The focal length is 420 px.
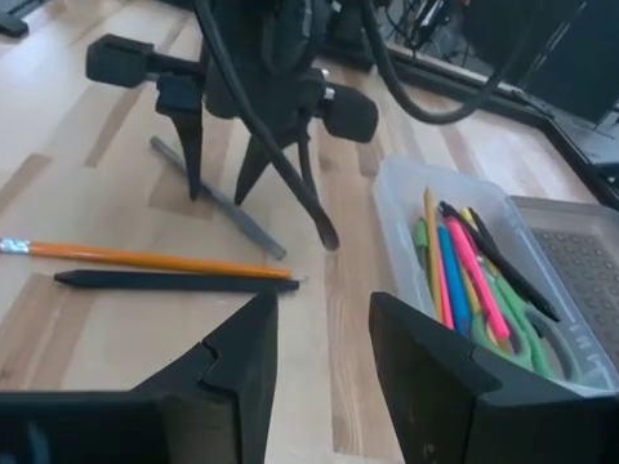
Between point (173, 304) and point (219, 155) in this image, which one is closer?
point (173, 304)

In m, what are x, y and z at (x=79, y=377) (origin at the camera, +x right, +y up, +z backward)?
(-0.111, -0.070, -0.193)

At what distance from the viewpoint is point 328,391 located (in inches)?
9.30

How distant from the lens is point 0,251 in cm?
22.3

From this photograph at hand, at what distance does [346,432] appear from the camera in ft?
0.731

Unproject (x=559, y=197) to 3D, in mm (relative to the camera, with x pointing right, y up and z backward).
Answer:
(309, 42, -537)

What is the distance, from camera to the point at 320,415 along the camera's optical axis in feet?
0.735

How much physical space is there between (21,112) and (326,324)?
0.919 feet

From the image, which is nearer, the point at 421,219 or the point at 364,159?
the point at 421,219

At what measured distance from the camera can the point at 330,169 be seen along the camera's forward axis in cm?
40.1

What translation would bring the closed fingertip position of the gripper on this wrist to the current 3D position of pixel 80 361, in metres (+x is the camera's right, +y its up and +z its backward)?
(-0.117, -0.044, -0.089)

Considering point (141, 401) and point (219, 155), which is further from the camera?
point (219, 155)

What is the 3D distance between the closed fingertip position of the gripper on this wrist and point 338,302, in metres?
0.180

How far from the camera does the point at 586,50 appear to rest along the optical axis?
3320 millimetres

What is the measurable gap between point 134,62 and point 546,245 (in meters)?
0.391

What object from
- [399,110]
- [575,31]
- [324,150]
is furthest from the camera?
[575,31]

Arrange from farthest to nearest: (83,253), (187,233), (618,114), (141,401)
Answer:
(618,114) > (187,233) > (83,253) > (141,401)

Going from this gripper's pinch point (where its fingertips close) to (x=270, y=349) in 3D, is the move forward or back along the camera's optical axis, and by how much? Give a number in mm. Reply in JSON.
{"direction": "back", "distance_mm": 26}

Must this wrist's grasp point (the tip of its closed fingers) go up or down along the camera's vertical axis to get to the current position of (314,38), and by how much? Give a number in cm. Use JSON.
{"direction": "up", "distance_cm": 13.2}

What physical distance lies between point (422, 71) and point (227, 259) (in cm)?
51.4

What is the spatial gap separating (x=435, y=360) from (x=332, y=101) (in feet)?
0.790

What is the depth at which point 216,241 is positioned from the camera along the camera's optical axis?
0.286 meters

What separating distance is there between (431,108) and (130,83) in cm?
45.7

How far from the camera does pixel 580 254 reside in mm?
421

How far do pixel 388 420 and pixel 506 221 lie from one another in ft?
0.777

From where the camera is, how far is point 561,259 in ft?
1.330

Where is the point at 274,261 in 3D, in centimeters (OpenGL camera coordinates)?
(-2.5, -2.0, -29.2)
